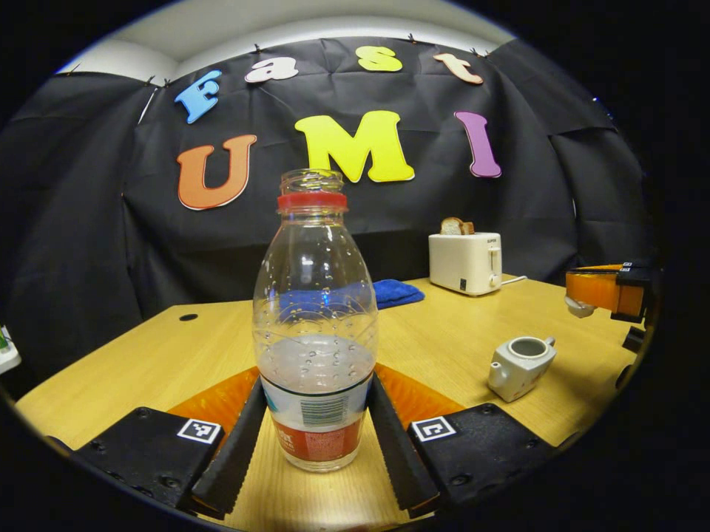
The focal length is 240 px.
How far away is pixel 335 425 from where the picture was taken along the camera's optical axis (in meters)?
0.091

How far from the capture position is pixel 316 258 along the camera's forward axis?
0.293ft

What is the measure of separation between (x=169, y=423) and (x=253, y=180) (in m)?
0.692

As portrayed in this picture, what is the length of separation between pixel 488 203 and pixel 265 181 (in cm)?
71.0

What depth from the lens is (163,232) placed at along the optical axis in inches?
21.99

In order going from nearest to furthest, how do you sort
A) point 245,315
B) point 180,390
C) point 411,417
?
point 411,417, point 180,390, point 245,315

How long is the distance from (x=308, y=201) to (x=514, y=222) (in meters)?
0.821

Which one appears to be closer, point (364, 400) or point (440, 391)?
point (364, 400)

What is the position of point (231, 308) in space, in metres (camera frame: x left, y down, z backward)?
(0.325, 0.128, -0.554)

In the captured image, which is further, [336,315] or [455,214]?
[455,214]

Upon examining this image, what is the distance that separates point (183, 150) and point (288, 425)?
903 mm

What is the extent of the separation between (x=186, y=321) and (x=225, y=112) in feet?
2.625

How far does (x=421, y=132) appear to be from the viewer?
652 mm

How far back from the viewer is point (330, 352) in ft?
0.288

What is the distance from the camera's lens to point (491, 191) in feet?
2.214

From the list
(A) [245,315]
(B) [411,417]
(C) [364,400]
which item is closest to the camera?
(B) [411,417]

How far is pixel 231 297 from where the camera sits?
642mm

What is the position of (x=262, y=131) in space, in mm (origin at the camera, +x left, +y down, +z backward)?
(271, -493, -595)

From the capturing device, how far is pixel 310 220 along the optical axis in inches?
3.63

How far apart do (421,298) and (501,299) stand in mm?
193

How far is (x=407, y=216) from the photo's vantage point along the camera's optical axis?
0.658 metres

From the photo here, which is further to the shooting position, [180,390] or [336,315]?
[180,390]

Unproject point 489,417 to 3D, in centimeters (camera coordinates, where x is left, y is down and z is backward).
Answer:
(-5.7, 6.6, -6.3)
